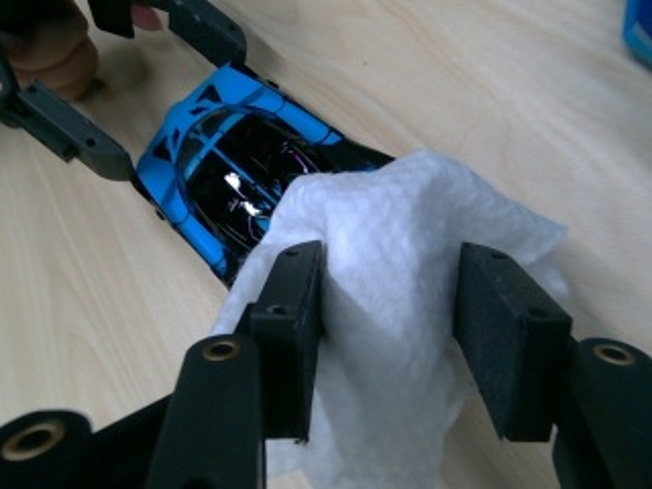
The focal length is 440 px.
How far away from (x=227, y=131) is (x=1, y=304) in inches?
5.99

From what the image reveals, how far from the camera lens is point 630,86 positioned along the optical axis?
0.444 ft

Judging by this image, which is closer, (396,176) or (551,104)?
(396,176)

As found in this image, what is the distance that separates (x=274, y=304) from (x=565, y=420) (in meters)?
0.047

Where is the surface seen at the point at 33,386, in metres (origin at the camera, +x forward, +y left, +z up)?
(0.193, 0.124, -0.060)

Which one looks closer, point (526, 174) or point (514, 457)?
point (514, 457)

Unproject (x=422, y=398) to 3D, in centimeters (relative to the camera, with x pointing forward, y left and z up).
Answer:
(8.6, -1.9, -3.0)

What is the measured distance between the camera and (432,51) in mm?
173

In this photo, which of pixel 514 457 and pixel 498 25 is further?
pixel 498 25

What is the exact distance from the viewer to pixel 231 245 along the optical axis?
158 millimetres

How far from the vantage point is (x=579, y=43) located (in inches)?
5.83

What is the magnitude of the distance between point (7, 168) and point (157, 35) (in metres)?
0.120

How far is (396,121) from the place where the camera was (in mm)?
168

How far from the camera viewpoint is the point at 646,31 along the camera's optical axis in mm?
119

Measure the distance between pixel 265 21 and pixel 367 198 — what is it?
175mm

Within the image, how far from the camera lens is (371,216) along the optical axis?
0.086m

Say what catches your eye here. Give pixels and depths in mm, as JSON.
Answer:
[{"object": "soft white wipe", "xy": [394, 265], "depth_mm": 84}]

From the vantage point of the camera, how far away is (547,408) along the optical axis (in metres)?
0.066
